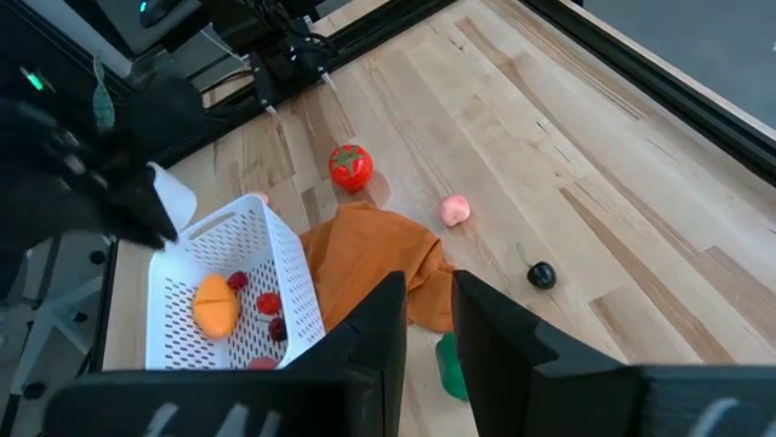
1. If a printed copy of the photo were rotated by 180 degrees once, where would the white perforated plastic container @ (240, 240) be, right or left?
Right
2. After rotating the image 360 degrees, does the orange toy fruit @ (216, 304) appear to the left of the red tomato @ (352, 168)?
Yes
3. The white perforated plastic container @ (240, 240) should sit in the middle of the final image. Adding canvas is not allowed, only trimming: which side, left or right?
Right
